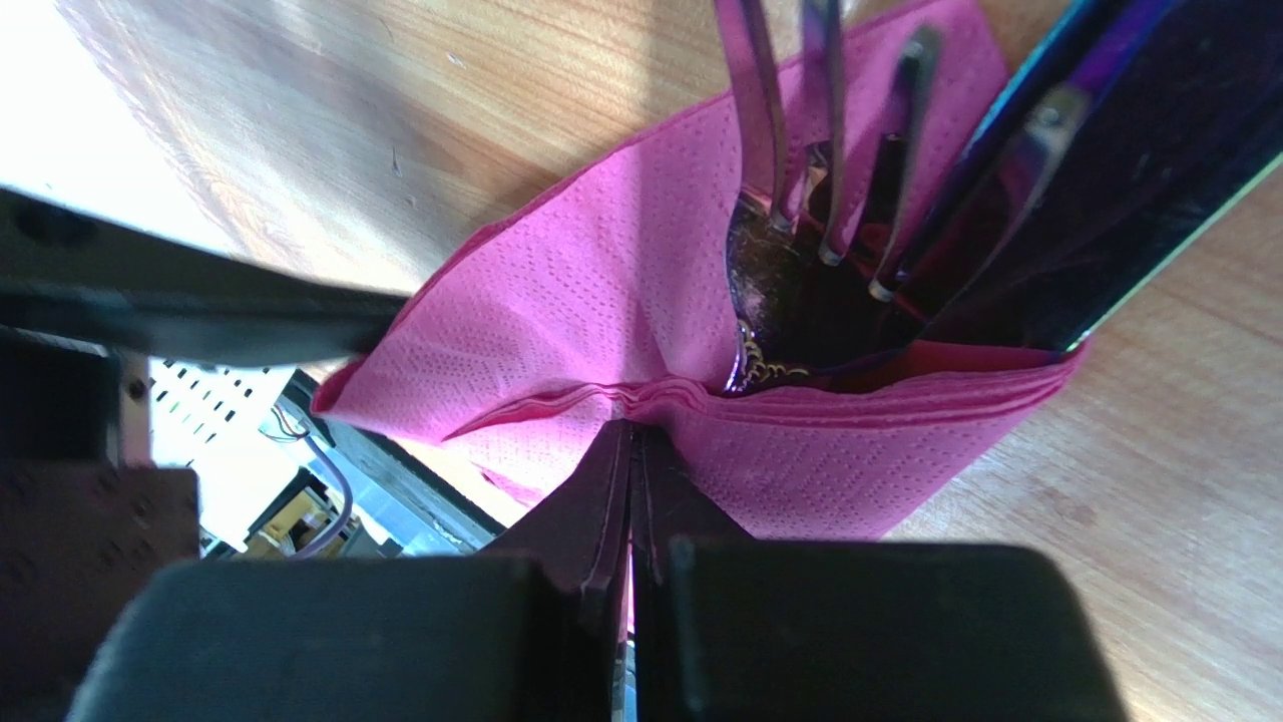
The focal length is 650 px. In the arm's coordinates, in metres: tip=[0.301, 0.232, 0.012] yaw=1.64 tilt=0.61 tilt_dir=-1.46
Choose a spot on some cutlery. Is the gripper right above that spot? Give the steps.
Cutlery: pixel (843, 182)
Spot straight below the gripper: (639, 422)
Offset right in the image ≈ 0.032 m
Offset up in the image ≈ 0.084 m
Image right, in the arm's axes = (cos(yaw), sin(yaw)) = (cos(1.64), sin(1.64)) = (-0.069, 0.998)
Image up, in the arm's axes = (-sin(yaw), cos(yaw)) = (-0.998, -0.069)
Move = offset right × image right + offset up × image up = 0.032 × (-0.069, 0.998) + 0.084 × (-0.998, -0.069) = (-0.086, 0.026) m
New position = tip + move = (0.301, 0.232) + (-0.086, 0.026) = (0.215, 0.258) m
Distance to move = √((-0.086)² + 0.026²) = 0.090 m
Lined up (within 0.02 m)? 0.090 ≥ 0.02, so no
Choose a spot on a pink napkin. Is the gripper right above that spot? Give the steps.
Pink napkin: pixel (602, 287)
Spot straight below the gripper: (639, 422)
Offset right in the image ≈ -0.002 m
Offset up in the image ≈ 0.049 m
Image right, in the arm's axes = (cos(yaw), sin(yaw)) = (cos(1.64), sin(1.64)) = (-0.069, 0.998)
Image up, in the arm's axes = (-sin(yaw), cos(yaw)) = (-0.998, -0.069)
Move = offset right × image right + offset up × image up = -0.002 × (-0.069, 0.998) + 0.049 × (-0.998, -0.069) = (-0.049, -0.005) m
New position = tip + move = (0.301, 0.232) + (-0.049, -0.005) = (0.252, 0.227) m
Distance to move = √((-0.049)² + (-0.005)²) = 0.049 m
Lined up (within 0.02 m)? 0.049 ≥ 0.02, so no
